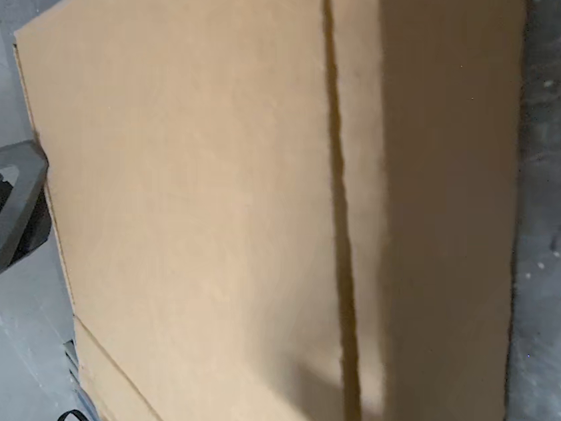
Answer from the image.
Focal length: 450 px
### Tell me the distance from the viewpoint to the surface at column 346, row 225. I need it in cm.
around 8.2 cm

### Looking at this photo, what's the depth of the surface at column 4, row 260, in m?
around 0.309 m

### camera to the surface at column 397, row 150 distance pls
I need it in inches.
around 2.9 in

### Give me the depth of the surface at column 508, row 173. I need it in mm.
around 99 mm

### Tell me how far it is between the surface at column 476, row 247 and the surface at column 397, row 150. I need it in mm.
around 36 mm

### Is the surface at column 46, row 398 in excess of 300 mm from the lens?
yes

